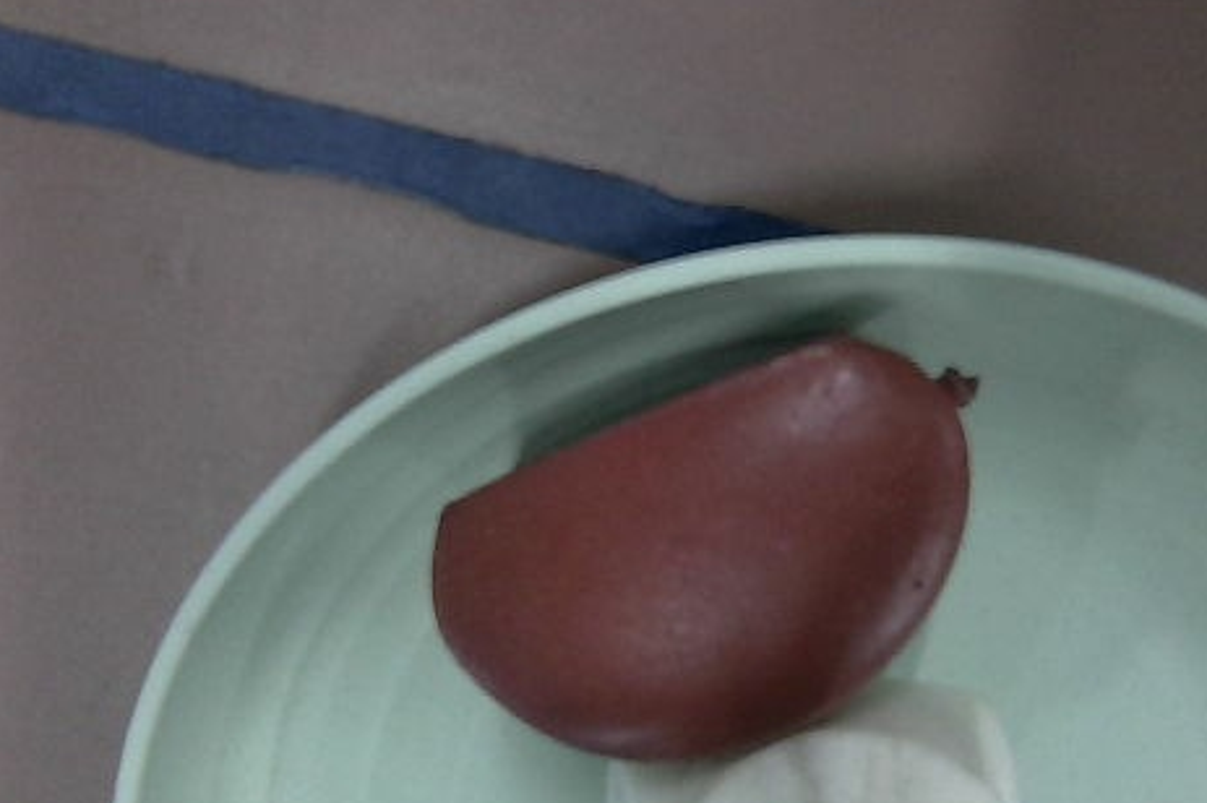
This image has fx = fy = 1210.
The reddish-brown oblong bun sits 14 centimetres from the camera.
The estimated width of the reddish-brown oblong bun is 4 centimetres.
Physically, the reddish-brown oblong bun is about 6 centimetres in length.
